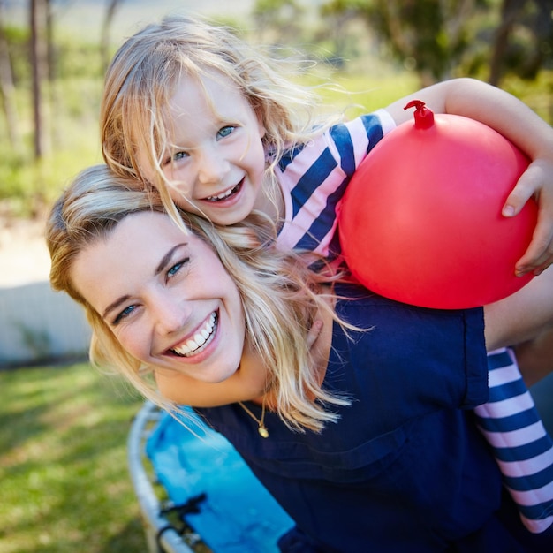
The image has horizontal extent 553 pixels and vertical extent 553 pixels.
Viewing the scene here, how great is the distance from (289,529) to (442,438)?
124 centimetres

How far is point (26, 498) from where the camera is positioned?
4.14m

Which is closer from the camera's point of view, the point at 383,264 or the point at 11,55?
the point at 383,264

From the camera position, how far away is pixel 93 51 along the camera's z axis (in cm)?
1952

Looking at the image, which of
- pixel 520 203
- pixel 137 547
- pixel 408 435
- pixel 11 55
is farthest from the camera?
pixel 11 55

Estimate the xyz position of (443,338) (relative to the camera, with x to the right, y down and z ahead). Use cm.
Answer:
(47, 18, 171)

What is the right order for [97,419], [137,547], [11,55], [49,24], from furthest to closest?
[11,55] > [49,24] > [97,419] > [137,547]

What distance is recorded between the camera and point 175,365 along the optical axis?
1871mm

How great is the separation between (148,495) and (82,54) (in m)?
19.6

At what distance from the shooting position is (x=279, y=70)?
2193 millimetres

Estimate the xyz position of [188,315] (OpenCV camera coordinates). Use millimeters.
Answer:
(-255, 114, 1747)

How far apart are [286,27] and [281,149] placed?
29.1m

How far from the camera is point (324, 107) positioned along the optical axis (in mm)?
2518

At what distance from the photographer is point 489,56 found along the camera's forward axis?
11.7 m

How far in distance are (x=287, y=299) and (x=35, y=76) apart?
9.23 metres

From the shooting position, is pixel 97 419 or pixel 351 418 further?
pixel 97 419

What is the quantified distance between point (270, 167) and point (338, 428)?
0.87m

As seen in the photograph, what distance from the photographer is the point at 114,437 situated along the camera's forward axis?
475 cm

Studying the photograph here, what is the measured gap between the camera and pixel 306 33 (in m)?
29.5

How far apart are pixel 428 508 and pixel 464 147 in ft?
3.88

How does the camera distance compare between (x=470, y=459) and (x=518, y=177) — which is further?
(x=470, y=459)

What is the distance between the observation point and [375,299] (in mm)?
1859

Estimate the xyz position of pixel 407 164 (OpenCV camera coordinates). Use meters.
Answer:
(0.36, -0.31, 1.65)
